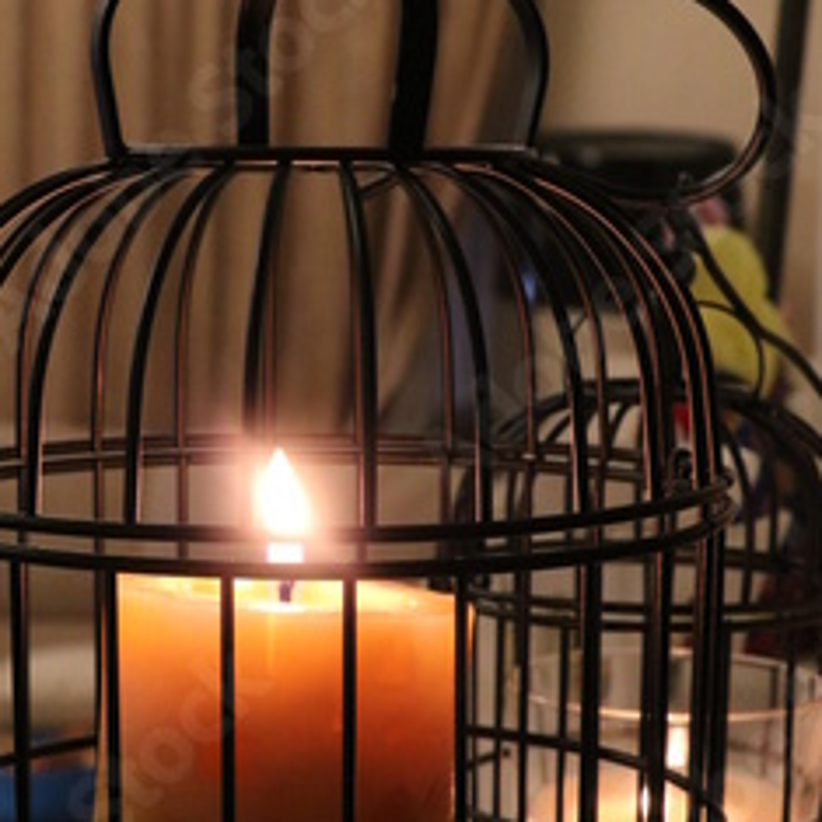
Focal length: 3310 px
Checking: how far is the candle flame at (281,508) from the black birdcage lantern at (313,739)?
About 0.051 m.
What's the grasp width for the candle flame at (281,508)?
About 0.010 m.
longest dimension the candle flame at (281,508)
About 0.022 m.
